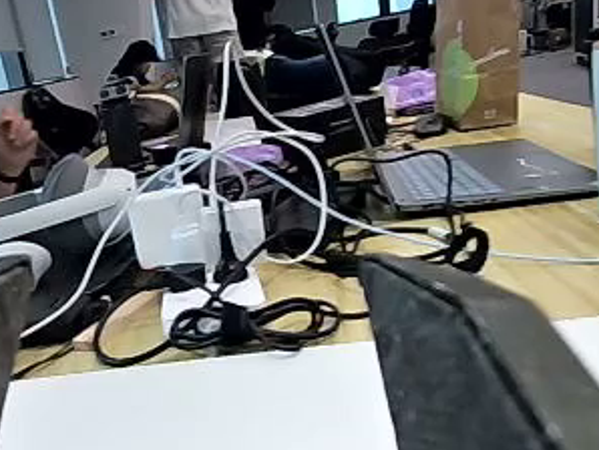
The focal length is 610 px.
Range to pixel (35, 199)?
32.4 inches
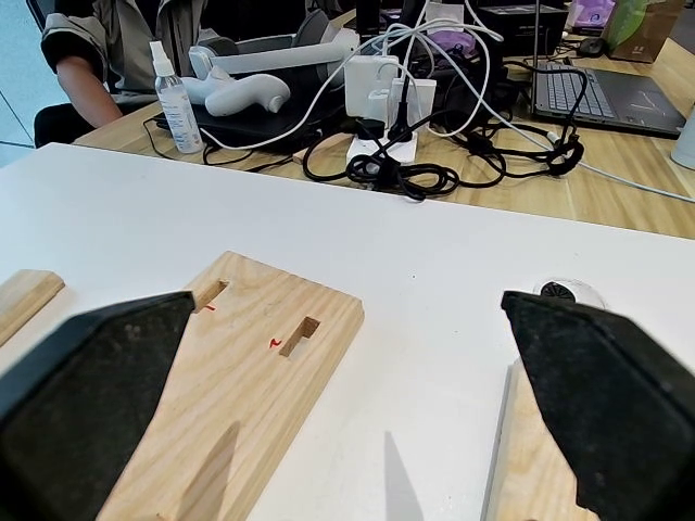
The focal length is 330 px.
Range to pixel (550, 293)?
11.2 inches
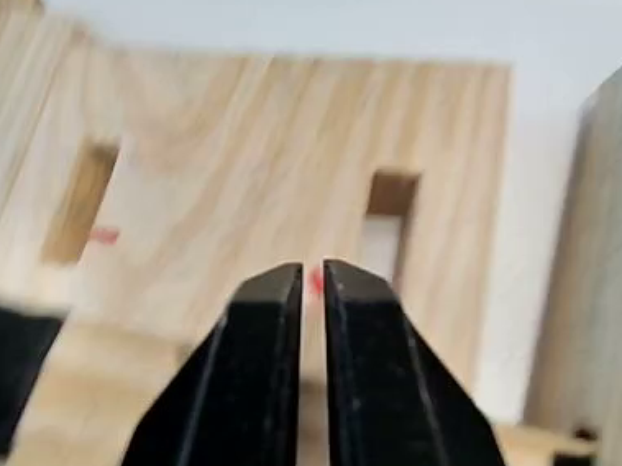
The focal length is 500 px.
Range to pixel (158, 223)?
5.2 inches
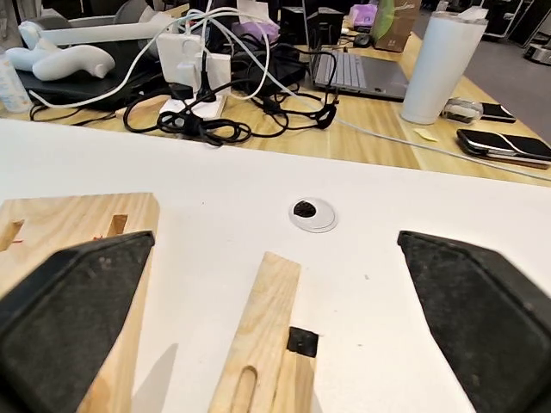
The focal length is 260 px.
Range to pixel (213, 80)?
17.9 inches
